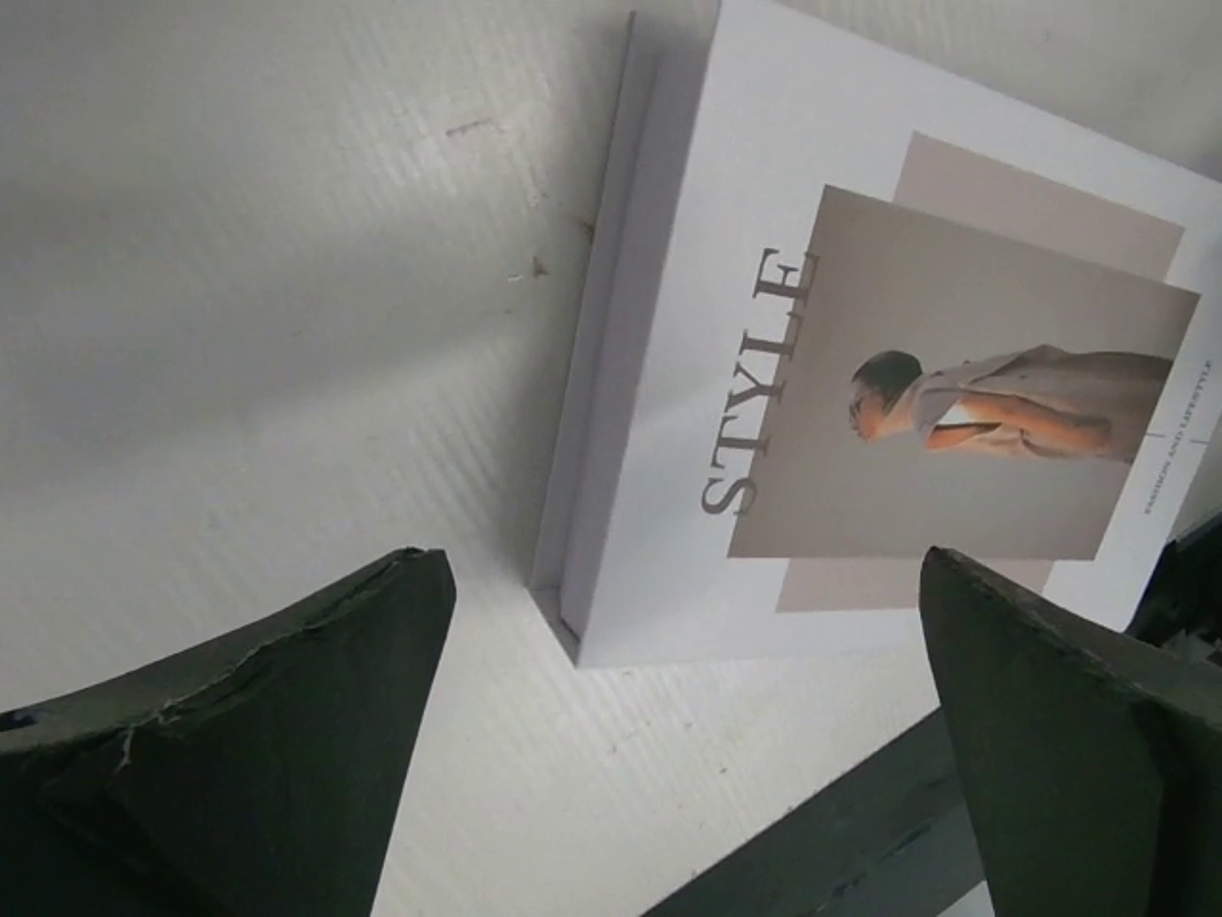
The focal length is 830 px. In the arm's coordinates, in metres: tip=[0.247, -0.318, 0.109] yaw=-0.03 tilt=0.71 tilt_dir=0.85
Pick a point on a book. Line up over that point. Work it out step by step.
Book: at (927, 297)
Going straight down, the gripper lands at: (528, 437)
Gap right in the image: about 0.094 m
Gap up in the image: about 0.037 m
Image right, in the arm's axes = (cos(yaw), sin(yaw)) = (cos(-0.03), sin(-0.03)) = (1.000, -0.030)
Image up, in the arm's axes = (-sin(yaw), cos(yaw)) = (0.030, 1.000)
Move = gap right * image right + gap up * image up = 0.094 * (1.000, -0.030) + 0.037 * (0.030, 1.000) = (0.095, 0.034) m
New position = tip + move = (0.247, -0.318) + (0.095, 0.034) = (0.342, -0.284) m
Length of the move = sqrt(0.095^2 + 0.034^2) = 0.101 m
Lined up to begin with (within 0.02 m)? 0.101 >= 0.02, so no
